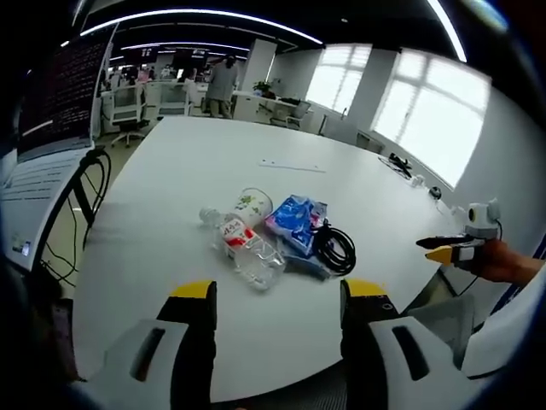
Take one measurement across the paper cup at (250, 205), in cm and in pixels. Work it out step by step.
True size: about 6.2 cm
Edges: (239, 197), (265, 216)
Size in pixels = sqrt((265 - 239)^2 + (216 - 197)^2) = 32 px
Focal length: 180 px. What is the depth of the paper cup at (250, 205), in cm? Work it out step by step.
Distance from the camera = focal length * true size / size in pixels = 180 * 6.2 / 32 = 34.9 cm
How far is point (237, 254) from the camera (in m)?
0.260
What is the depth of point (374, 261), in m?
0.378
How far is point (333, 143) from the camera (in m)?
1.222
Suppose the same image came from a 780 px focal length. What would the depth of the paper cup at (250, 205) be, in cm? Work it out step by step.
Distance from the camera = focal length * true size / size in pixels = 780 * 6.2 / 32 = 151.1 cm
